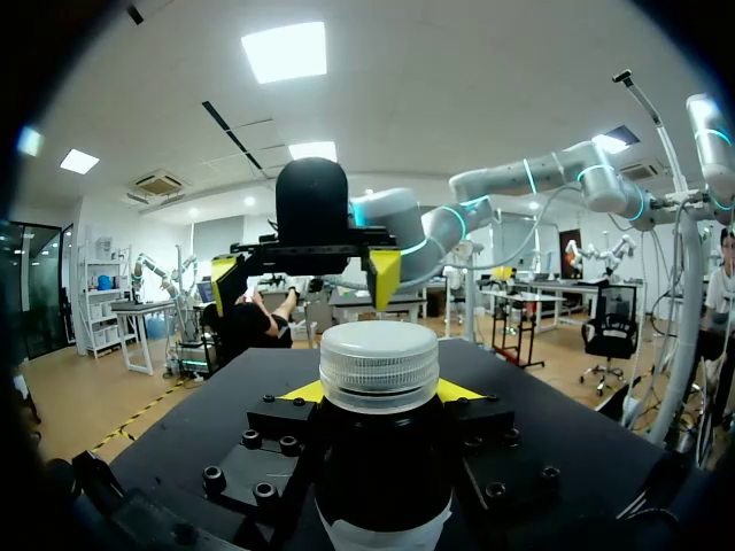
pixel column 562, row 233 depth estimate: 4.50 meters
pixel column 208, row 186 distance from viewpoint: 3.16 meters
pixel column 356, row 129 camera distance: 2.18 meters
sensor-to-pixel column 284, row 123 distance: 1.94 meters
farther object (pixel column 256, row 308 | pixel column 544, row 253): Pixel column 544, row 253
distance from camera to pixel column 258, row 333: 1.48 meters
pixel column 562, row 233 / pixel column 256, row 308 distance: 6.19 meters
